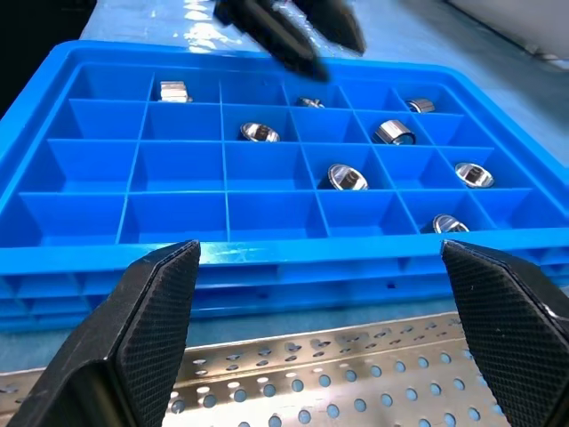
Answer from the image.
Input: What's the range from the camera to pixel (17,133)? Give it in centimeters.
Output: approximately 19 centimeters
Input: What's the distance from my viewpoint to pixel (252,361)? Give it in centimeters.
Output: approximately 17 centimeters
Input: Report the depth value at pixel (344,100). Give it in centimeters.
Output: approximately 30 centimeters
Input: Straight-line distance, pixel (399,108) to pixel (344,100)? Give it in centimeters.
Output: approximately 5 centimeters
Input: Between pixel (399,108) and pixel (131,20), which is at greater depth?
Output: pixel (131,20)
Input: the depth at pixel (490,344)? Give it in centimeters.
Output: approximately 8 centimeters
Input: Tell me the distance between the camera and pixel (305,368). Give it in centimeters.
Output: approximately 18 centimeters
